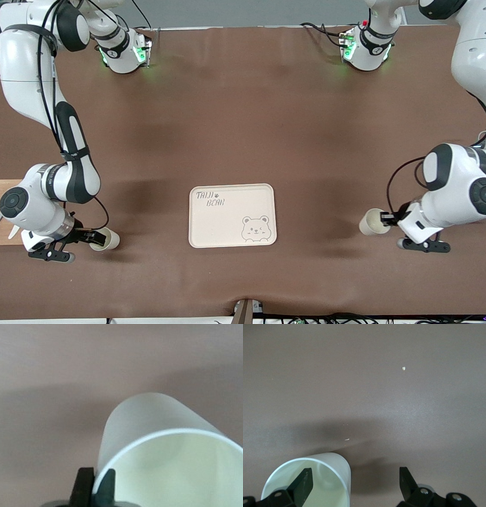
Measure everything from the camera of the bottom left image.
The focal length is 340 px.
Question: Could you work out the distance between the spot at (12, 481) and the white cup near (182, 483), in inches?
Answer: roughly 6.6 inches

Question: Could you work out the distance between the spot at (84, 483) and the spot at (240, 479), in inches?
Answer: roughly 2.9 inches

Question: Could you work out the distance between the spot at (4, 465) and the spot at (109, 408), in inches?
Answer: roughly 4.1 inches

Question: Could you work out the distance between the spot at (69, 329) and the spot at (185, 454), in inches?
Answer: roughly 5.5 inches

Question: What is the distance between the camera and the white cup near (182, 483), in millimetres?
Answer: roughly 206 millimetres

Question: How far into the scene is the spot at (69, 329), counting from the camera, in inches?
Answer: roughly 10.8 inches

